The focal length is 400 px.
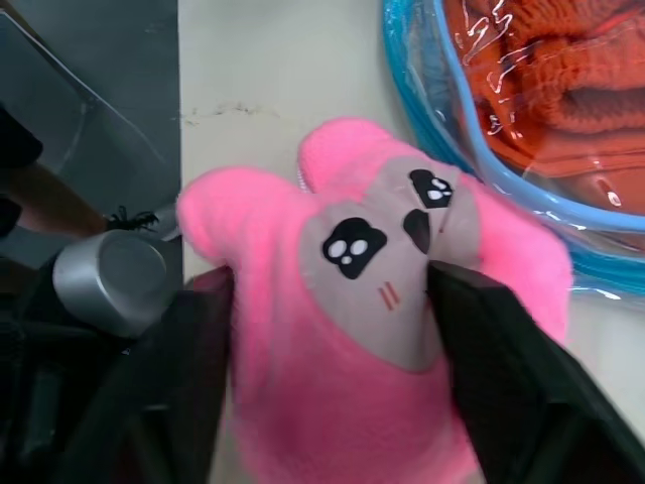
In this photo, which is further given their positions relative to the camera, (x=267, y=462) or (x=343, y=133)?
(x=343, y=133)

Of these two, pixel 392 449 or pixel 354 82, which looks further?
pixel 354 82

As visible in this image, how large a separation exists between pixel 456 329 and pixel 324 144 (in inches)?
2.51

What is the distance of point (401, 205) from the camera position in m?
0.097

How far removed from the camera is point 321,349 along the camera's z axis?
83 mm

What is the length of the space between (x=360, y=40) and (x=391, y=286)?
5.78 inches

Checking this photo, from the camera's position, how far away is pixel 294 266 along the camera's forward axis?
0.088 metres

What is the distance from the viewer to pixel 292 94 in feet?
0.609

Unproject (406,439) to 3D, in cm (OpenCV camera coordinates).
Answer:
(1.9, 4.1, 8.2)

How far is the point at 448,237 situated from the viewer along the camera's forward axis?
0.328 feet

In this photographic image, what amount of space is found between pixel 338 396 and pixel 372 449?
0.013 metres

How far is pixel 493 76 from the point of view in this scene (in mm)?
139

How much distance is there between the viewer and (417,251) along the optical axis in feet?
0.305

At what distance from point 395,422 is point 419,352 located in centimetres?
1.5

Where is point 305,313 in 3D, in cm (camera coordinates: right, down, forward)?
(-0.2, 1.6, 8.5)

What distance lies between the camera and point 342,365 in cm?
8.2

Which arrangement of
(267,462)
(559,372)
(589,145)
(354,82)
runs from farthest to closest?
1. (354,82)
2. (589,145)
3. (267,462)
4. (559,372)

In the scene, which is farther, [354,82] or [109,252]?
[109,252]

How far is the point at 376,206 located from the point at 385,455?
0.178 ft

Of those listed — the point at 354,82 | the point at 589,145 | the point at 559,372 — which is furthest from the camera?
the point at 354,82

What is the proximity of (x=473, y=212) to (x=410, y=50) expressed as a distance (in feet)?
0.296

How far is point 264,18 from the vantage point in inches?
8.62

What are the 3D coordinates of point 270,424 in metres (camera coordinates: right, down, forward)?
(-0.010, 0.039, 0.083)
